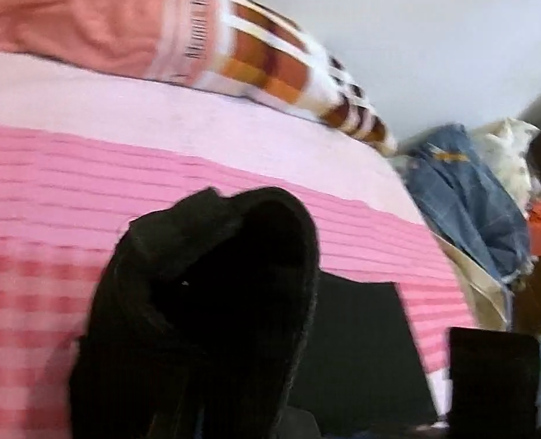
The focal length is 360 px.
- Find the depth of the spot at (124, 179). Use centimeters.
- about 31.6 centimeters
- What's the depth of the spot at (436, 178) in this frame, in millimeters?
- about 950 millimeters
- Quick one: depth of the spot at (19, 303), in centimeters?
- about 19.2 centimeters
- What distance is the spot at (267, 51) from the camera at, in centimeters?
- about 50.0 centimeters
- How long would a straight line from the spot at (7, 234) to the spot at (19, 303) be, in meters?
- about 0.057 meters
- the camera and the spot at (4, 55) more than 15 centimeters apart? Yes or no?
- yes
